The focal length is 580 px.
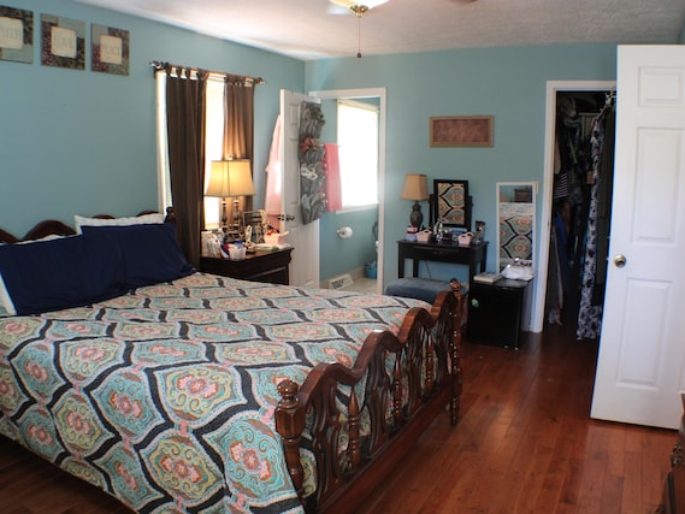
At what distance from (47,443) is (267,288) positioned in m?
1.44

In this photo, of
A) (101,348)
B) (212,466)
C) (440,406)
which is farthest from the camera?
(440,406)

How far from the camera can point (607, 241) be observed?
4591 millimetres

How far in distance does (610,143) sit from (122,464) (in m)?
4.09

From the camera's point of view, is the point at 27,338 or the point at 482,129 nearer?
the point at 27,338

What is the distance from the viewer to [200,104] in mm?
4349

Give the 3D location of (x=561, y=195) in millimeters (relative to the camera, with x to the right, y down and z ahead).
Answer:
(1948, -546, 5158)

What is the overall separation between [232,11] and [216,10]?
11 centimetres

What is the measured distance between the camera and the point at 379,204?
568 centimetres

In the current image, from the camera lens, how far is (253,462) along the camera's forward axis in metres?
1.84

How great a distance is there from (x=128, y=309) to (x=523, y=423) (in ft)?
7.45

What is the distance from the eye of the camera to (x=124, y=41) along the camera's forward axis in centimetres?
386

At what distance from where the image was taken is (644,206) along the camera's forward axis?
3.10 m

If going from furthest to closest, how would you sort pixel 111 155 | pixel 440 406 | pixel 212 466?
pixel 111 155
pixel 440 406
pixel 212 466

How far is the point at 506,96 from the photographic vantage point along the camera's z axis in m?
5.02

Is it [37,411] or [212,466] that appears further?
[37,411]

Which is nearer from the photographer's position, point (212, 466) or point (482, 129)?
point (212, 466)

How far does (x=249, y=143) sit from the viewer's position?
4914 mm

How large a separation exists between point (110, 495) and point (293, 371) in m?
1.05

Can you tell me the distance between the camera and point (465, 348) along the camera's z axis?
184 inches

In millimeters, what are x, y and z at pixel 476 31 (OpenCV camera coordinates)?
(1005, -1693, 4366)

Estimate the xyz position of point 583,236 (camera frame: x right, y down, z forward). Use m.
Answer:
(2.20, -0.19, 5.29)

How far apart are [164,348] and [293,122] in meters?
3.28
